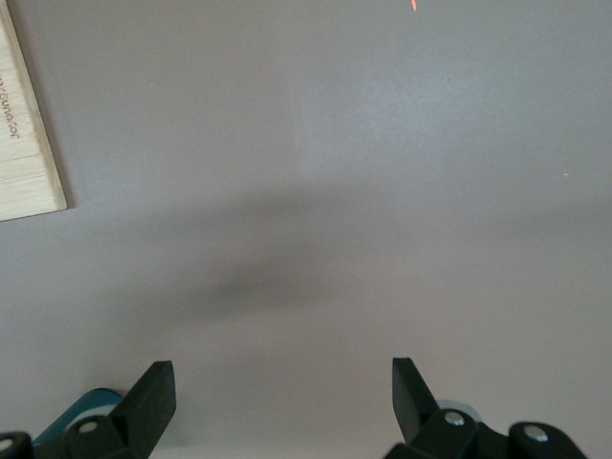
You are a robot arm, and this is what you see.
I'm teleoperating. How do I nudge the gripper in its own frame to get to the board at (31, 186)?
Left by 30.0cm, up by 8.0cm, forward by 26.4cm
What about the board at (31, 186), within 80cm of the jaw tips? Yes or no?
Yes
